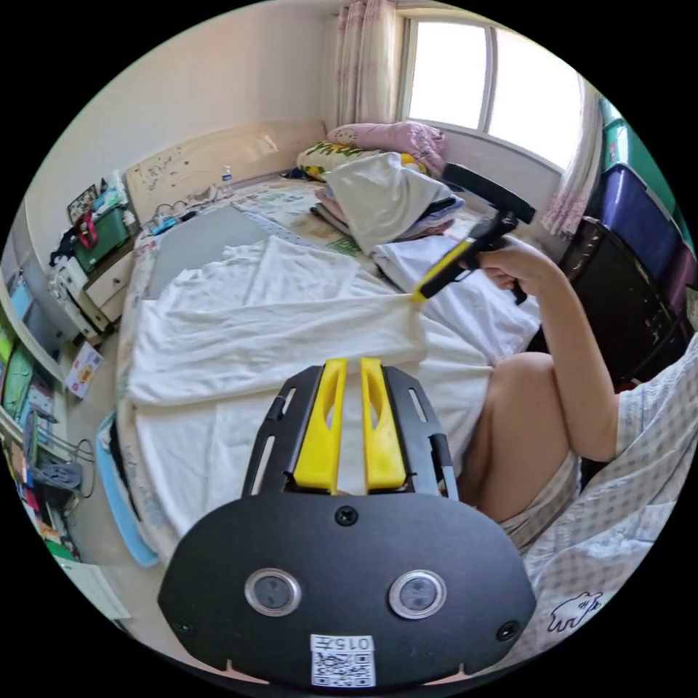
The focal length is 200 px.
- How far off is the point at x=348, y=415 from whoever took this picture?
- 25.7 centimeters, roughly.
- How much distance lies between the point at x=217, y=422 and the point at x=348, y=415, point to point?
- roughly 18.8 centimeters
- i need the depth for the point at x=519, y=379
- Somewhere near 26.0 centimeters.
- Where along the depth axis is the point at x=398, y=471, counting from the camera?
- The depth is 6.2 centimeters.
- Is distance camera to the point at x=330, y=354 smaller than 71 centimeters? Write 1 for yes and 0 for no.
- 1
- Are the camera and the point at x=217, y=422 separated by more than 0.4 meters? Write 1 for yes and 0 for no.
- 0
